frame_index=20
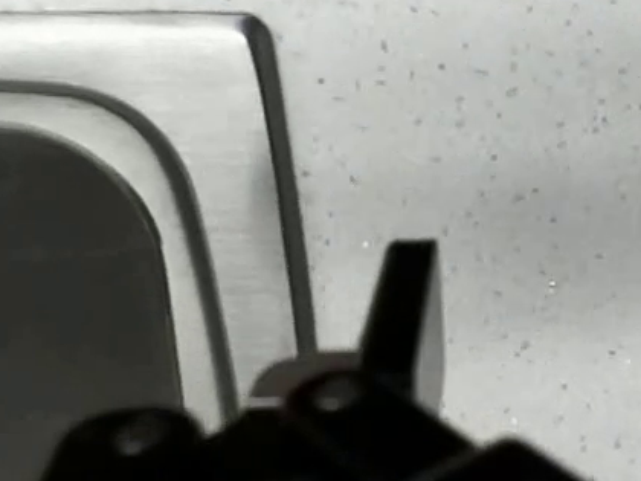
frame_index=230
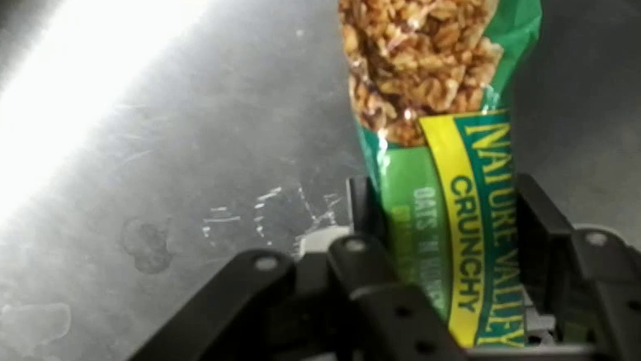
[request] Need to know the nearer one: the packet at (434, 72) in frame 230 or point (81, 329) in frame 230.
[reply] The packet at (434, 72) in frame 230.
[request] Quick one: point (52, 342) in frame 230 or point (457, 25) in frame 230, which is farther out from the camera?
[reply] Point (52, 342) in frame 230.
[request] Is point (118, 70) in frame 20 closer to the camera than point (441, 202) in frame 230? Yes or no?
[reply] No.
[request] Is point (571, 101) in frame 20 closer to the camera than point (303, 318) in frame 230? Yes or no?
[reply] No.
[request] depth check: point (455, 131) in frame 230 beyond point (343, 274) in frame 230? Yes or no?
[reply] Yes.
